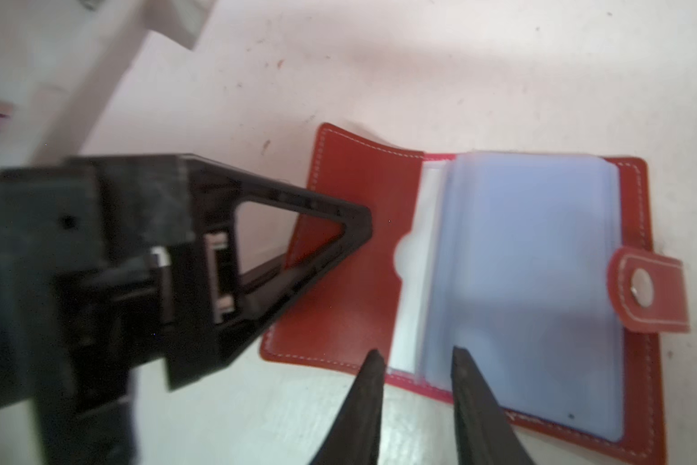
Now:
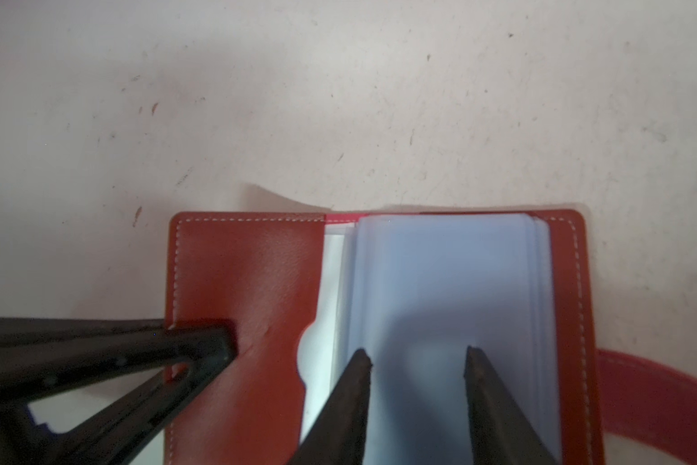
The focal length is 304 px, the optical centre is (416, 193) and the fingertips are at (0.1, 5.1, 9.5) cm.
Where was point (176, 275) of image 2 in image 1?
[316, 175]
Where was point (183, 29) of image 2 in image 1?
[306, 4]
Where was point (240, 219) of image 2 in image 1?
[363, 143]
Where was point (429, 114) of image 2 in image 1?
[540, 71]
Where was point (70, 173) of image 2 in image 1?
[197, 114]
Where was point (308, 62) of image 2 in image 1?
[426, 31]
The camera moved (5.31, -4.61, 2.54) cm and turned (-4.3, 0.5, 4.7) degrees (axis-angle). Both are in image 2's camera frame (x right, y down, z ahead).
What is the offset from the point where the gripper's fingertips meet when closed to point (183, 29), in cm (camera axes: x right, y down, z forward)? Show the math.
Match in image 1: (306, 4)
Lens distortion: small
Corrected for the turn = (306, 4) rotated by (4.3, -0.5, -4.7) degrees = (280, -19)
Disparity in x = 280 - 183 = 97 px
Pixels from centre = 280 - 416 = -136 px
Depth = (focal length · move right - pixels from centre · move ahead) / disparity = (304 · 5.31 - (-136) · 2.54) / 97 = (1614.24 - (-345.44)) / 97 = 1959.68 / 97 = 20.2 cm
Right of the camera ≈ -15.5 cm
Down from the camera ≈ -10.2 cm
Offset = (right, down, depth) - fingertips = (-15.5, -10.2, 20.2) - (0.1, 5.1, 9.5) = (-15.6, -15.3, 10.7) cm
Between the fingers? no
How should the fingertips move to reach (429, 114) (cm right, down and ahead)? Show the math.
Match in image 1: (540, 71)
Lens distortion: small
Corrected for the turn = (540, 71) rotated by (4.3, -0.5, -4.7) degrees = (530, 34)
Disparity in x = 530 - 429 = 101 px
Pixels from centre = 530 - 416 = 114 px
Depth = (focal length · move right - pixels from centre · move ahead) / disparity = (304 · 5.31 - 114 · 2.54) / 101 = (1614.24 - 289.56) / 101 = 1324.68 / 101 = 13.1 cm
Right of the camera ≈ 0.6 cm
Down from the camera ≈ -3.2 cm
Offset = (right, down, depth) - fingertips = (0.6, -3.2, 13.1) - (0.1, 5.1, 9.5) = (0.5, -8.3, 3.6) cm
Between the fingers? no
